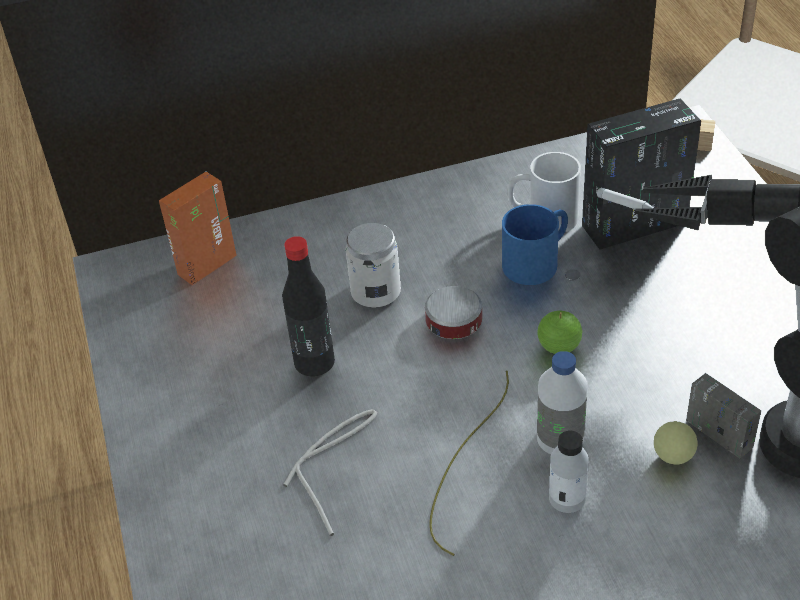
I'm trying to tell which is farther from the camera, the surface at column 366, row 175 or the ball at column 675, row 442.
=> The surface at column 366, row 175
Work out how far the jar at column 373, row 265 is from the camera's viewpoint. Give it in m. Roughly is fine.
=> 1.8m
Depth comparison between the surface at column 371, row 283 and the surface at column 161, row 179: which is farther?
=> The surface at column 161, row 179
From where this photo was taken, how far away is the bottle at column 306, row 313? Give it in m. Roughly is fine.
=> 1.7m
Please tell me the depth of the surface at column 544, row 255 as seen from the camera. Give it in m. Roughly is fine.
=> 1.9m
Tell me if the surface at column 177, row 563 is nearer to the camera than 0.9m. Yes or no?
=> No
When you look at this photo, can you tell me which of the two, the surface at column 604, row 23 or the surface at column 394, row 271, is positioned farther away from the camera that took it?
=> The surface at column 604, row 23
